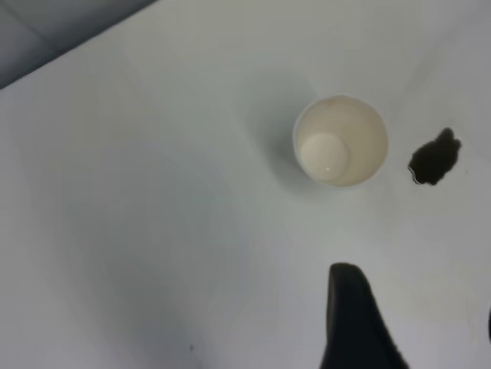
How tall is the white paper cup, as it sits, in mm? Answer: roughly 51 mm
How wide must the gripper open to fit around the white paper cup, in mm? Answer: roughly 101 mm
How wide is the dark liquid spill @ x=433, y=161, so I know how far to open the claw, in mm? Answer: roughly 41 mm
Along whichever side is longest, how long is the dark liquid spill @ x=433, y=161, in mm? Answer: roughly 69 mm
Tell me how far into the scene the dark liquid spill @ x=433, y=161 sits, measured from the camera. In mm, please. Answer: roughly 549 mm
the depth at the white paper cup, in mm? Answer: roughly 542 mm
